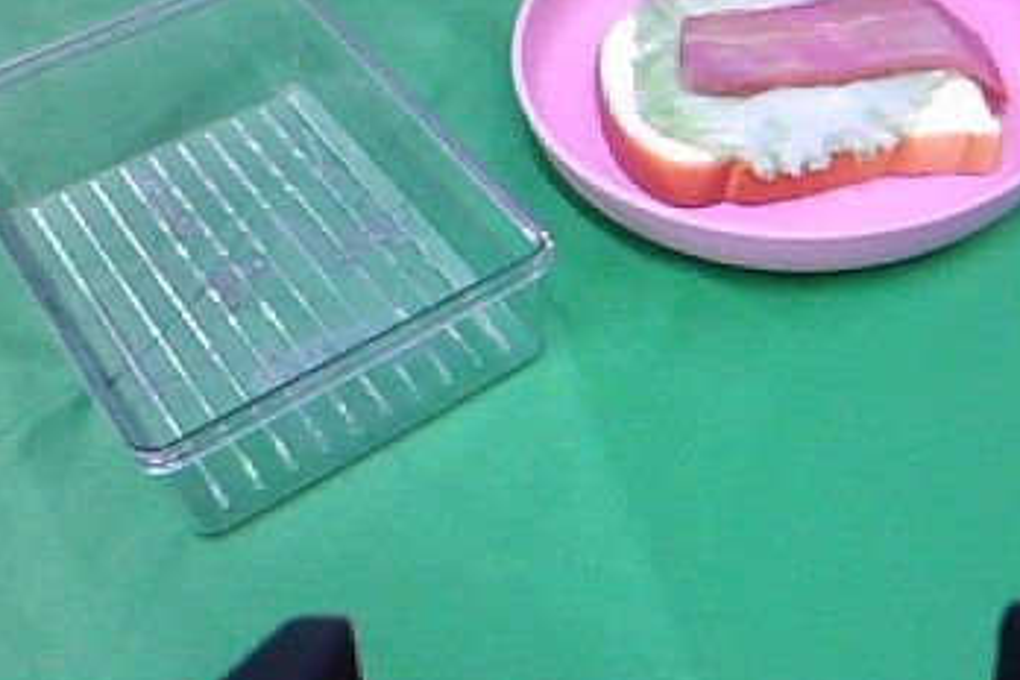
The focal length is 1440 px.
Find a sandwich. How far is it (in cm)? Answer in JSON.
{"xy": [786, 74], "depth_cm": 51.1}
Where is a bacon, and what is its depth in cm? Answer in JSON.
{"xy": [871, 30], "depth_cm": 51.8}
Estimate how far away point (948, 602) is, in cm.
40.8
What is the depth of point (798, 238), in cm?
46.2
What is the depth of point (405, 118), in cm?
48.7
